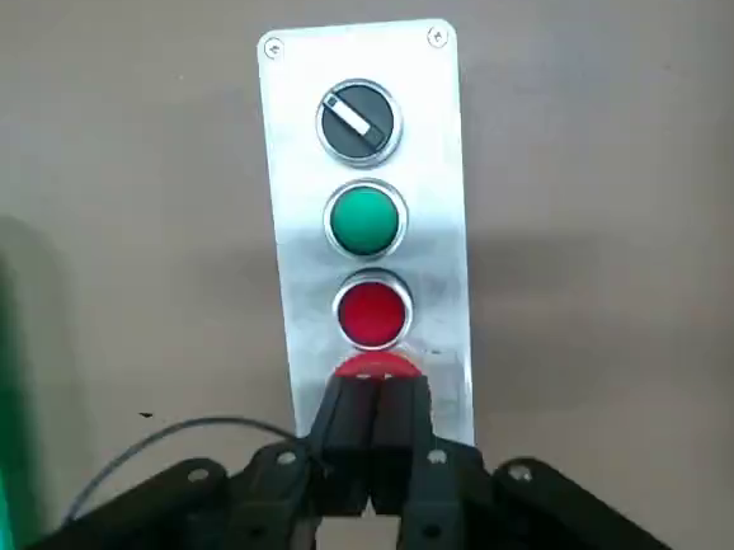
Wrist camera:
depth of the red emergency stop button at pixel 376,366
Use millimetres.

Roughly 174 millimetres.

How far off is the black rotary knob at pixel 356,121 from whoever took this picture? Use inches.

Roughly 6.5 inches.

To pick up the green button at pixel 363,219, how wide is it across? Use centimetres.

Roughly 2.4 centimetres.

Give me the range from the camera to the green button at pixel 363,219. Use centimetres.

Roughly 17.2 centimetres.

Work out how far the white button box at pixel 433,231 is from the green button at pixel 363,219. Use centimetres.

Roughly 2.7 centimetres.

